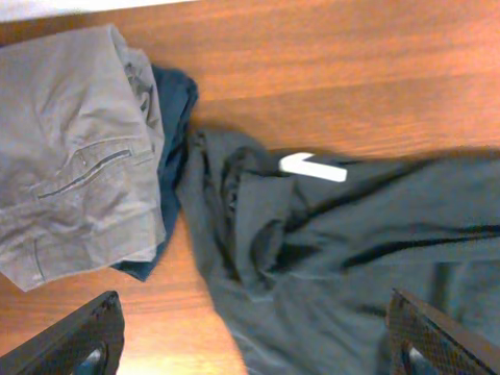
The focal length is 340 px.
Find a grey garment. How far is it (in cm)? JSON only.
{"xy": [34, 115], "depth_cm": 36.1}
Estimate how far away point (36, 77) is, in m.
0.354
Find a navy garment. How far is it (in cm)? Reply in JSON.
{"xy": [176, 86], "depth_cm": 41.4}
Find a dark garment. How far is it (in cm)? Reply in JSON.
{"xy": [310, 243], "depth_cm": 41.0}
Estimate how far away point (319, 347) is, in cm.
41.6
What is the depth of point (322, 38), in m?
0.457
